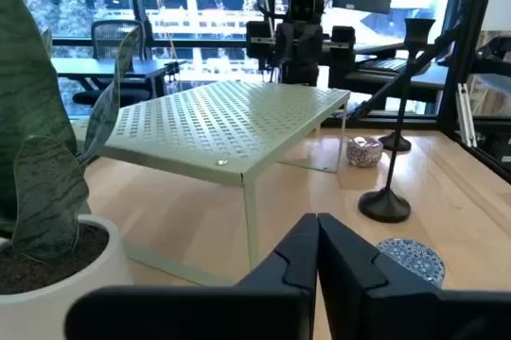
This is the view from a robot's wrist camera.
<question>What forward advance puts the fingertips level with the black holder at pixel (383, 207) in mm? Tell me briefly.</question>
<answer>Still 270 millimeters.</answer>
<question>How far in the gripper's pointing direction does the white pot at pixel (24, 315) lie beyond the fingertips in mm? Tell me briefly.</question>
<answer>Still 50 millimeters.</answer>
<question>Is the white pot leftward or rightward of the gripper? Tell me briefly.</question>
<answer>The white pot? left.</answer>
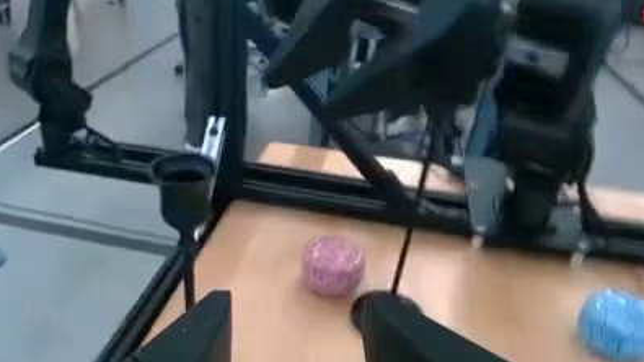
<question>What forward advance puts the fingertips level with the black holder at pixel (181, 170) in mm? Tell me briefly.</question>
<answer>Still 151 millimeters.</answer>
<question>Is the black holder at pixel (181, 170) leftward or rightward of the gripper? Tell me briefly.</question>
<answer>The black holder at pixel (181, 170)? left.</answer>
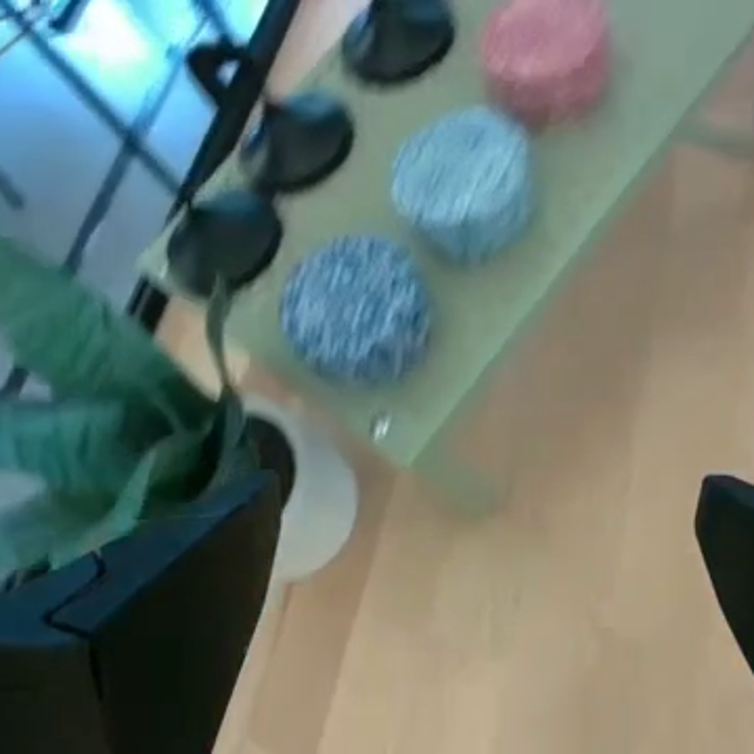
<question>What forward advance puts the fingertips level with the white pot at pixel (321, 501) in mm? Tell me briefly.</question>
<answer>Still 247 millimeters.</answer>
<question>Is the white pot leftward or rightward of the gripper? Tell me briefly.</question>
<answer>The white pot? left.</answer>
